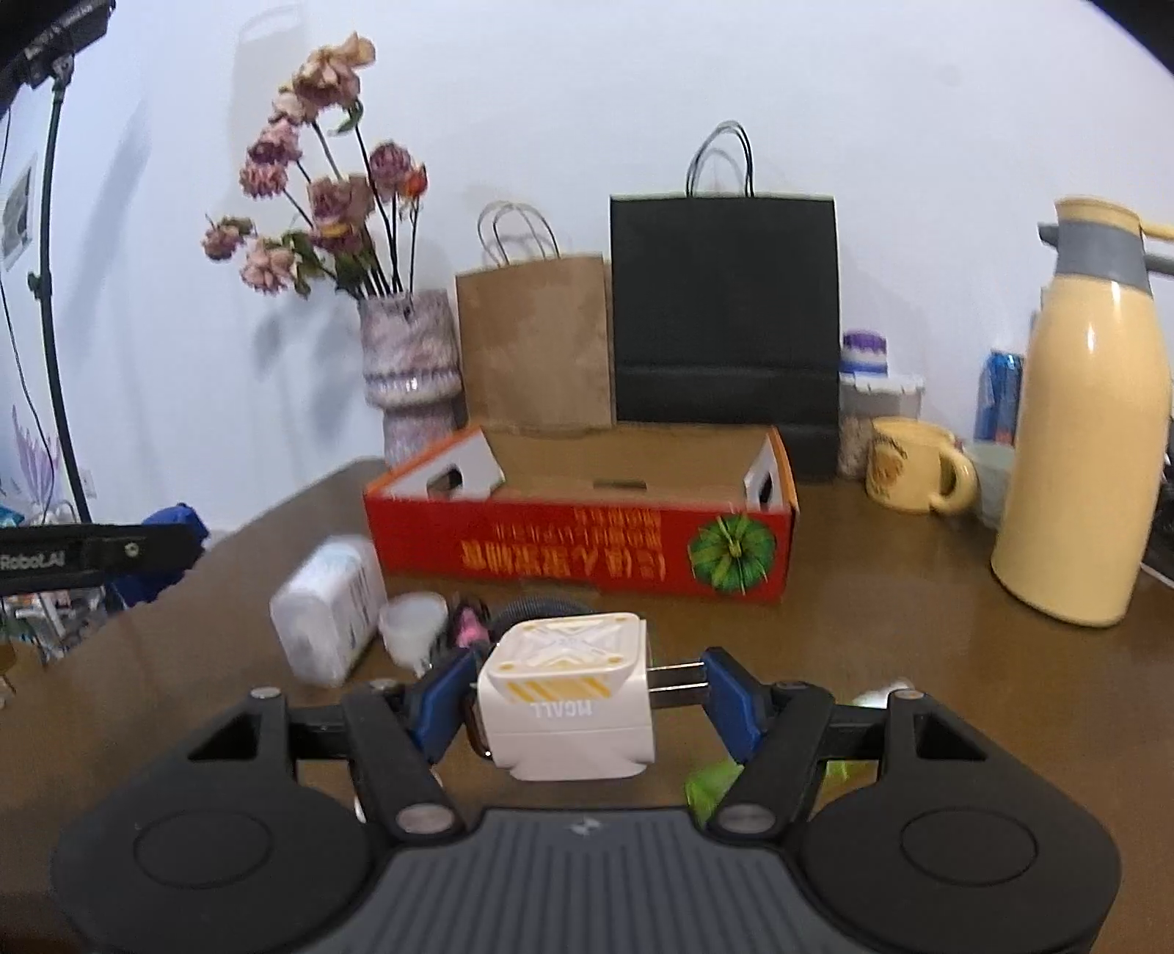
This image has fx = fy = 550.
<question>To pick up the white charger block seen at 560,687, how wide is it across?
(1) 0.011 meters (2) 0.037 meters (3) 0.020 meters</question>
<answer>2</answer>
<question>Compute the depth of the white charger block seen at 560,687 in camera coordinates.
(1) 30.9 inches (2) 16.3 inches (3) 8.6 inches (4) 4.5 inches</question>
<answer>4</answer>
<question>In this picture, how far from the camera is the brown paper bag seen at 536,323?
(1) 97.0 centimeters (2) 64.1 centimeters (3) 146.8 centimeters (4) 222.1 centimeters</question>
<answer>2</answer>
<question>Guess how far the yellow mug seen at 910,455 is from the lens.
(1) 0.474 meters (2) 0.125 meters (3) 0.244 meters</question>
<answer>1</answer>
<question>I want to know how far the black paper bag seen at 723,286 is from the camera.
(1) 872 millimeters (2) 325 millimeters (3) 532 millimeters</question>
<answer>3</answer>
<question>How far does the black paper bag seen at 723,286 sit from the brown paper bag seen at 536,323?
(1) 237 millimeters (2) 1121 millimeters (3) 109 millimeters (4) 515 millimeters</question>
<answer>1</answer>
